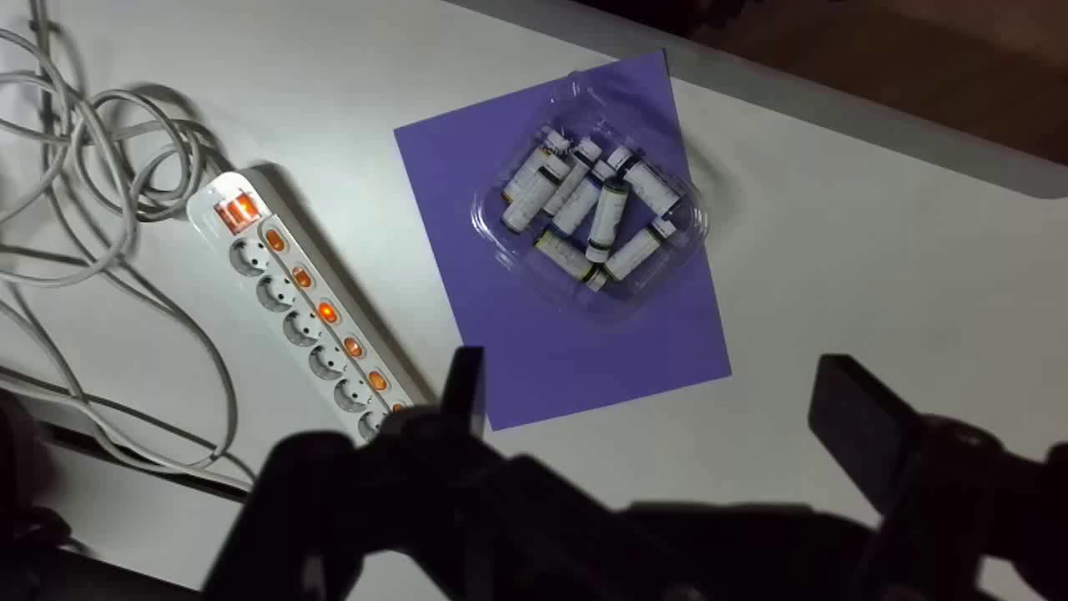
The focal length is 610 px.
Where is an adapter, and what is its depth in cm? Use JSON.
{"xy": [313, 315], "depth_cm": 60.5}
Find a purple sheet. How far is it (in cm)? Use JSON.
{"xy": [583, 360], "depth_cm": 63.5}
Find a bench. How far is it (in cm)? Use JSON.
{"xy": [833, 242], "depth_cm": 58.9}
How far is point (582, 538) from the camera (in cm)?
8.1
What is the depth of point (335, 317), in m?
0.604
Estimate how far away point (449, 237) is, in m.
0.606
